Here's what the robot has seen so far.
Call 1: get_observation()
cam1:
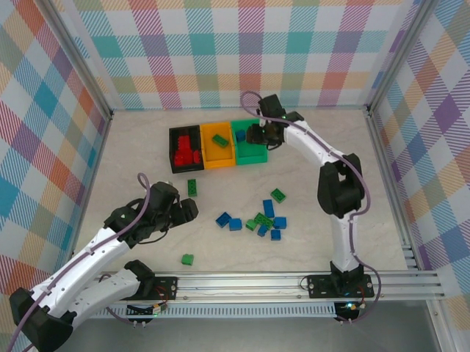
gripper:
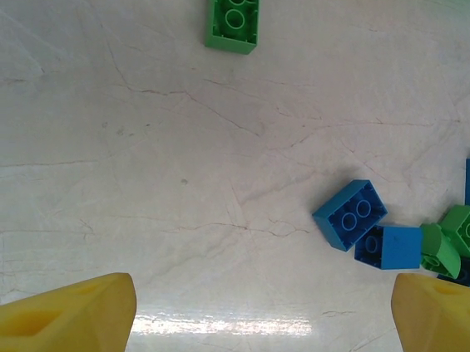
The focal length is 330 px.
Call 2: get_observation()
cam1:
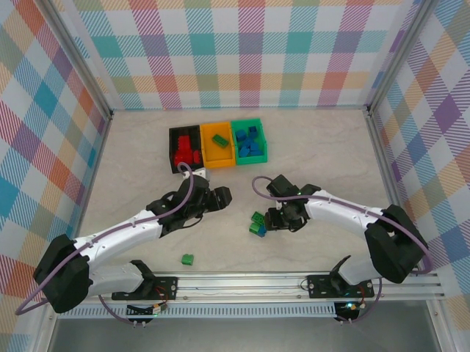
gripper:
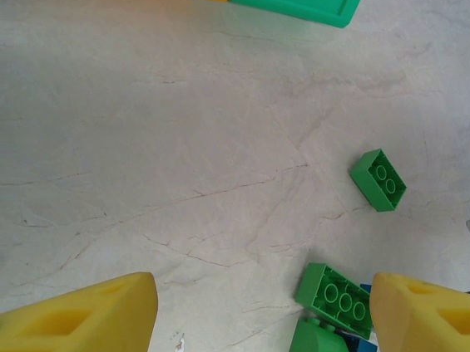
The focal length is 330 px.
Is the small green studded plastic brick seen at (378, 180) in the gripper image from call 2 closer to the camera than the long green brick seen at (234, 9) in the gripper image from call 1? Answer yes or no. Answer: no
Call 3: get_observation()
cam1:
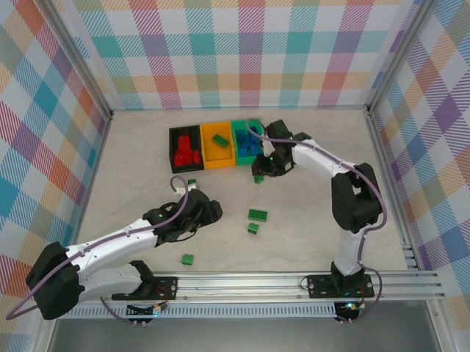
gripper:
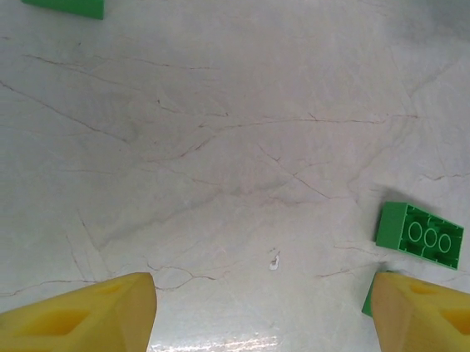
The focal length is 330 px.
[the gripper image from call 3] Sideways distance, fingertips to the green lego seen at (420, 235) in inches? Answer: right 4.2 inches
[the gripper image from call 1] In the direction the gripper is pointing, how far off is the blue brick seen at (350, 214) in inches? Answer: 5.3 inches
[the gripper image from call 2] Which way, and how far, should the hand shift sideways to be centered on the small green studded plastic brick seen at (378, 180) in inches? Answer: right 4.1 inches
